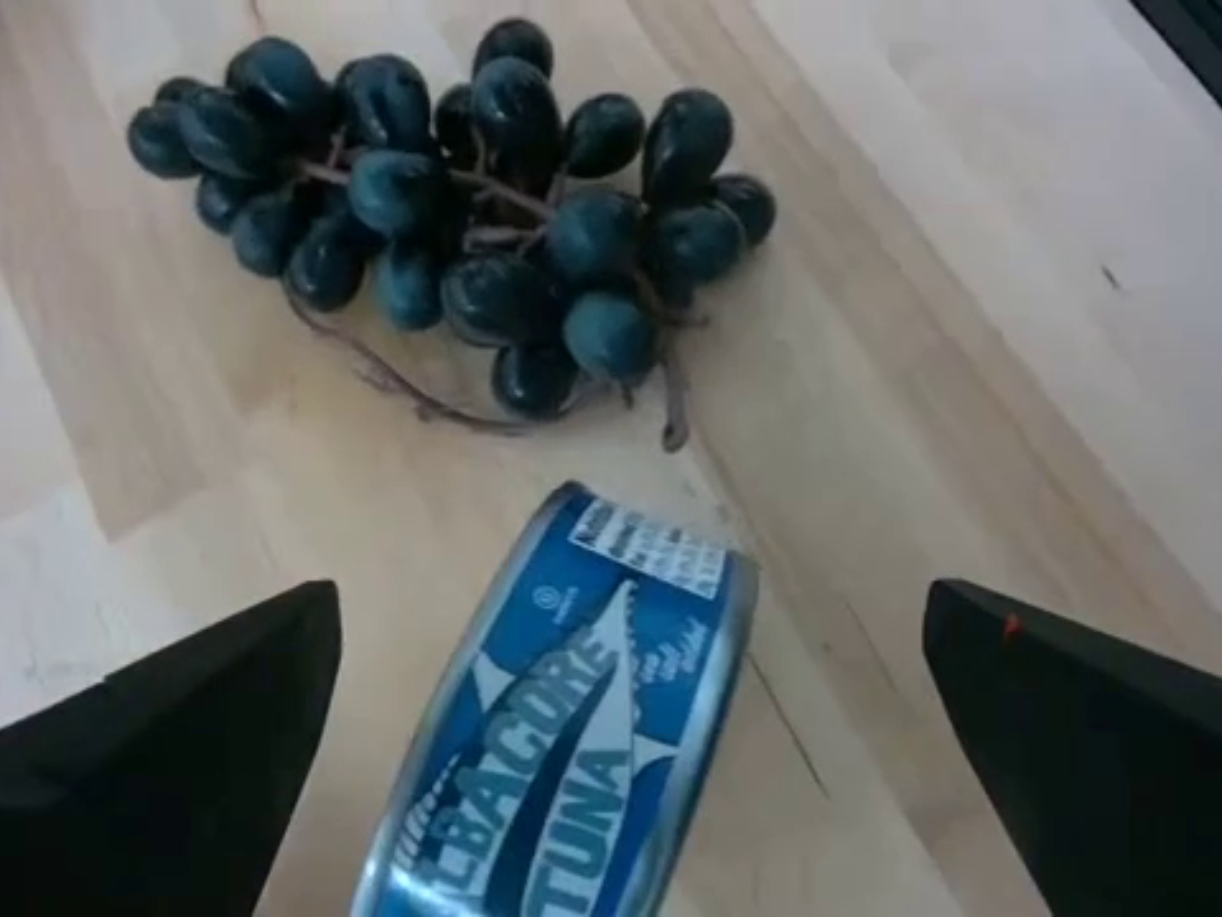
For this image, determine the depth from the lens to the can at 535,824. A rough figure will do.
9 centimetres
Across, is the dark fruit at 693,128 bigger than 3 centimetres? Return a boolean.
False
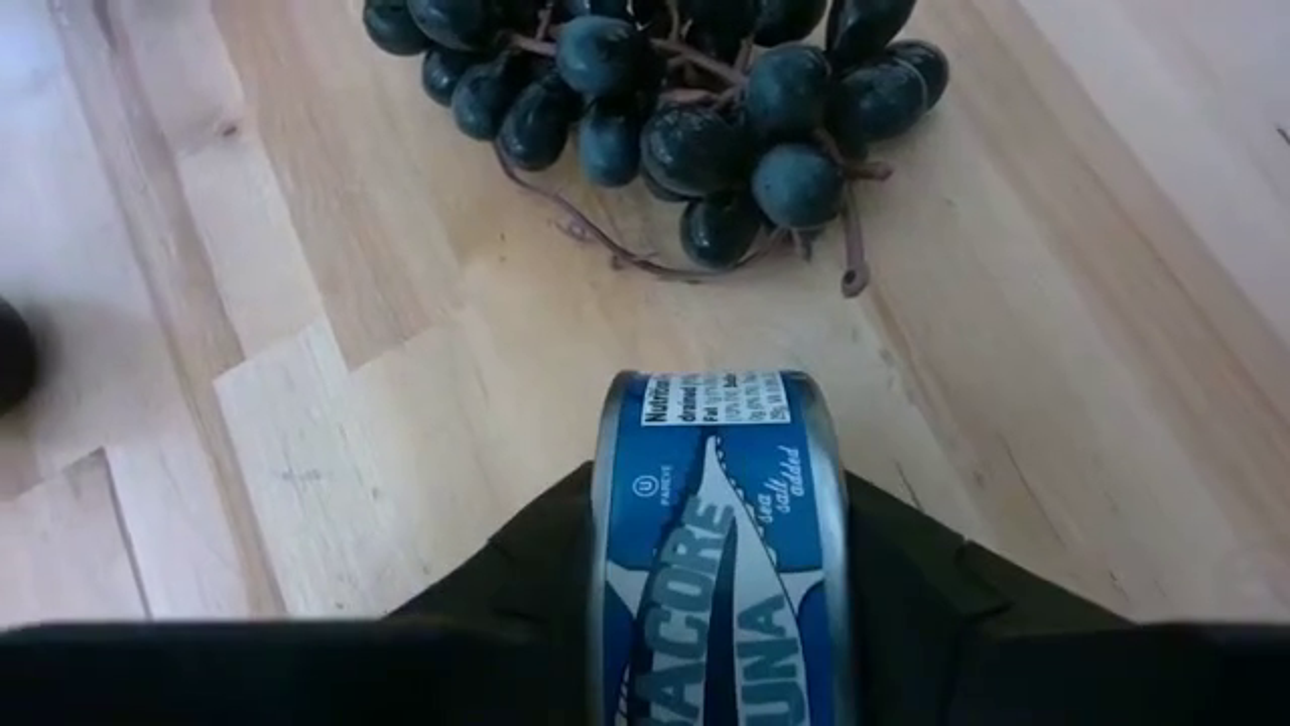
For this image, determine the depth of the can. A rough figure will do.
8 centimetres
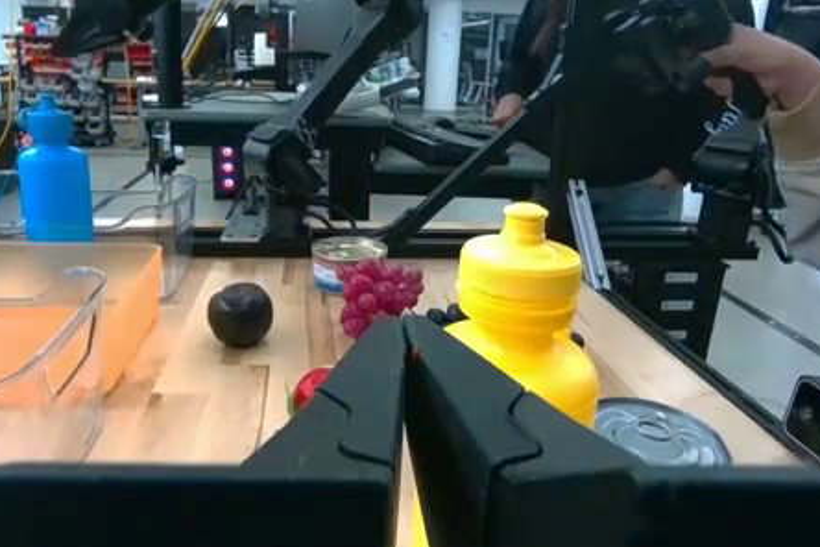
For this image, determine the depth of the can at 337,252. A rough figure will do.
67 centimetres
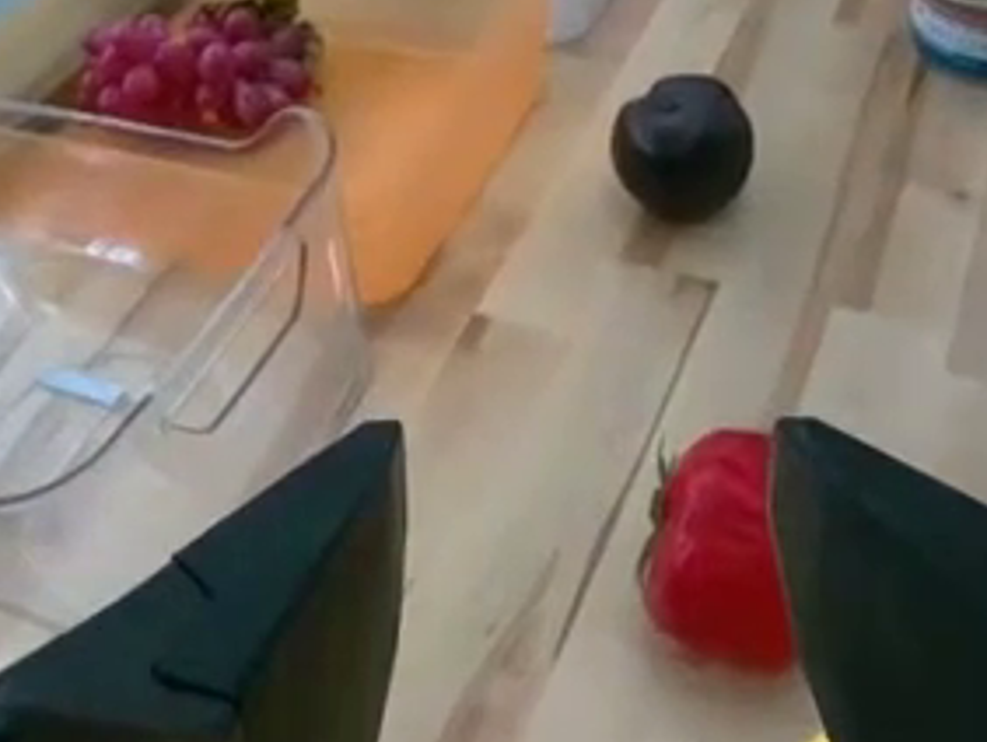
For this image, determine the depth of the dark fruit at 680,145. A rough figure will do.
45 centimetres
